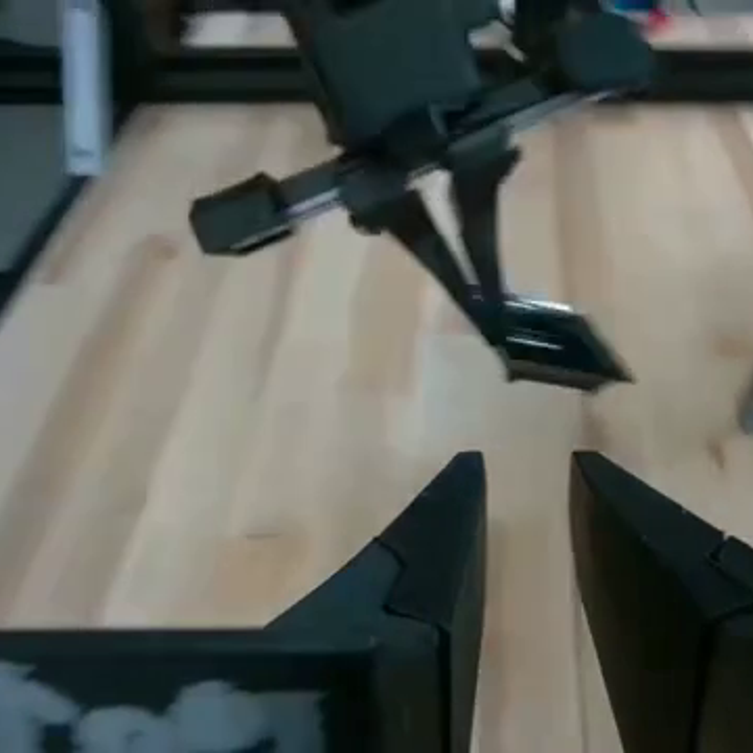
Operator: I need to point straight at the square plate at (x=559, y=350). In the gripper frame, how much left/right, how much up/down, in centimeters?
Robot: 2.4 centimeters to the right, 3.5 centimeters down
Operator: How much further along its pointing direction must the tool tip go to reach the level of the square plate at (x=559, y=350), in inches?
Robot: 6.9 inches
